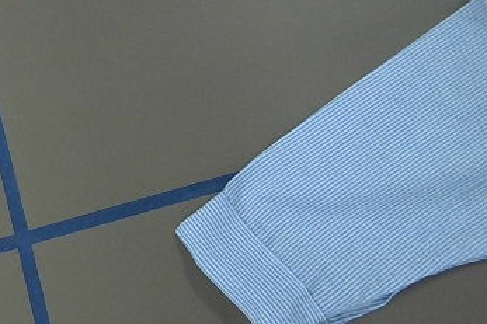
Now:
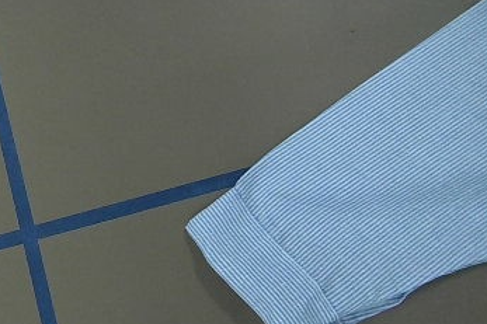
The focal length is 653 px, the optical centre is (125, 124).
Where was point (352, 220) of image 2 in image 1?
[339, 223]
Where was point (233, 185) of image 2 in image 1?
[221, 190]
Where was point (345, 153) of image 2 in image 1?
[331, 157]
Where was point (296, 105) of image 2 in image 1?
[283, 111]
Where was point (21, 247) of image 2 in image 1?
[16, 252]
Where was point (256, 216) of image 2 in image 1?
[244, 219]
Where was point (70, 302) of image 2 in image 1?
[64, 305]
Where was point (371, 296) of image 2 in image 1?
[357, 297]
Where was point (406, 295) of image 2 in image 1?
[392, 295]
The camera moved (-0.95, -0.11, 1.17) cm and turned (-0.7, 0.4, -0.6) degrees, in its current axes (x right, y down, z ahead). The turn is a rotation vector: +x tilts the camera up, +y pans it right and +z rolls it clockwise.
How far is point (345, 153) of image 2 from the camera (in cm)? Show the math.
In image 1: (331, 157)
Lens distortion: small
With the camera's turn undone = (331, 157) rotated by (0.7, -0.4, 0.6) degrees = (326, 151)
Disparity in x = 326 - 345 = -19 px
Pixels from centre = 326 - 125 = 201 px
Depth = (focal length * move right - pixels from centre * move ahead) / disparity = (653 * (-0.95) - 201 * 1.17) / (-19) = (-620.35 - 235.17) / (-19) = -855.52 / (-19) = 45.0 cm
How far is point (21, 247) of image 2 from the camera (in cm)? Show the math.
In image 1: (16, 252)
Lens distortion: small
With the camera's turn undone = (16, 252) rotated by (0.7, -0.4, 0.6) degrees = (10, 243)
Disparity in x = 10 - 21 = -11 px
Pixels from centre = 10 - 125 = -115 px
Depth = (focal length * move right - pixels from centre * move ahead) / disparity = (653 * (-0.95) - (-115) * 1.17) / (-11) = (-620.35 - (-134.55)) / (-11) = -485.8 / (-11) = 44.2 cm
